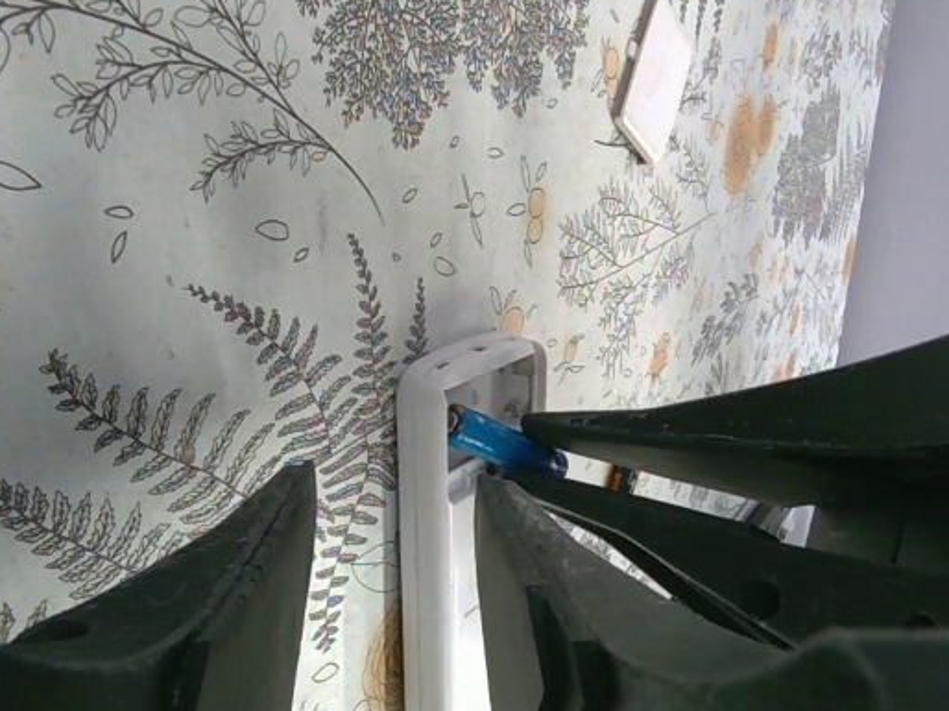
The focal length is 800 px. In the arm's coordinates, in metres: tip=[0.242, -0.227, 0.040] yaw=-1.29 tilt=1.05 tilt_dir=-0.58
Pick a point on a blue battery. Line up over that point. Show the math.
Blue battery: at (480, 436)
Where the gripper would land: (278, 461)
Offset right in the picture: about 0.051 m
Offset up in the picture: about -0.004 m
Picture right, in the arm's axes = (cos(yaw), sin(yaw)) = (cos(-1.29), sin(-1.29)) = (0.277, -0.961)
Picture up, in the arm's axes = (-sin(yaw), cos(yaw)) = (0.961, 0.277)
Move = offset right * picture right + offset up * picture up = 0.051 * (0.277, -0.961) + (-0.004) * (0.961, 0.277) = (0.010, -0.050) m
New position = tip + move = (0.242, -0.227) + (0.010, -0.050) = (0.252, -0.277) m
Distance to move = sqrt(0.010^2 + (-0.050)^2) = 0.051 m
Lined up before the move (within 0.02 m)? 0.051 >= 0.02, so no
